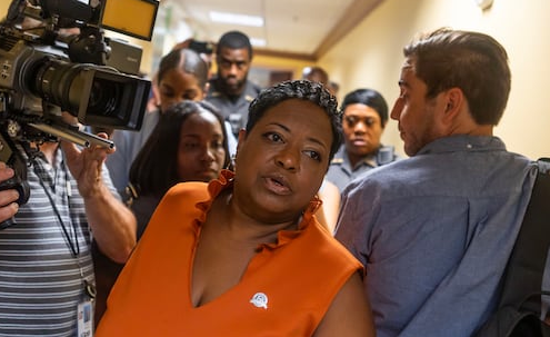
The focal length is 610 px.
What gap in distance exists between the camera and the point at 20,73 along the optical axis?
106cm

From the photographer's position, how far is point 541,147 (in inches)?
75.0

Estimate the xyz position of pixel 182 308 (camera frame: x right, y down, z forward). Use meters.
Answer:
(-0.16, 0.24, 1.03)

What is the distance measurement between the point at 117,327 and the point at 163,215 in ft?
0.80

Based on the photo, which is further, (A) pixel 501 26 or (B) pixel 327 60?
(B) pixel 327 60

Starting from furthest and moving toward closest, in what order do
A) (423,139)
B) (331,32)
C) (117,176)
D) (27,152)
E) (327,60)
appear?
(327,60) > (331,32) > (117,176) > (423,139) > (27,152)

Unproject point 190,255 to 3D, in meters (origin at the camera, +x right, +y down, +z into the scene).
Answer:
(-0.16, 0.16, 1.11)

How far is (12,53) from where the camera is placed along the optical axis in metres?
1.07

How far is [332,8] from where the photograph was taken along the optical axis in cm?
574

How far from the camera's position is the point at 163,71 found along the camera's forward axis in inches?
98.2

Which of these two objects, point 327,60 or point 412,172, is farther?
point 327,60

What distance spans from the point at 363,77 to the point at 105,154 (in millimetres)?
4373

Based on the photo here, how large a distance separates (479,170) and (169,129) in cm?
93

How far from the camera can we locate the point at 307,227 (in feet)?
3.62

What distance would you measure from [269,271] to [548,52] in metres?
1.31

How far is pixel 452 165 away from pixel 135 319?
71 centimetres

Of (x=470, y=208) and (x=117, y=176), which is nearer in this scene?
(x=470, y=208)

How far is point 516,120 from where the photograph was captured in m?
2.13

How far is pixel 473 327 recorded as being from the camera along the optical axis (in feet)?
4.00

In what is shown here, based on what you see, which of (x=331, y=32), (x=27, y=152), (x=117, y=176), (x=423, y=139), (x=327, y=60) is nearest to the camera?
(x=27, y=152)

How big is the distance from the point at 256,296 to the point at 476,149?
60 cm

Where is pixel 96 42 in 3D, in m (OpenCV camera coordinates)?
(-0.34, -0.24, 1.14)

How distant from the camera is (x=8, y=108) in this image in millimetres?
1088
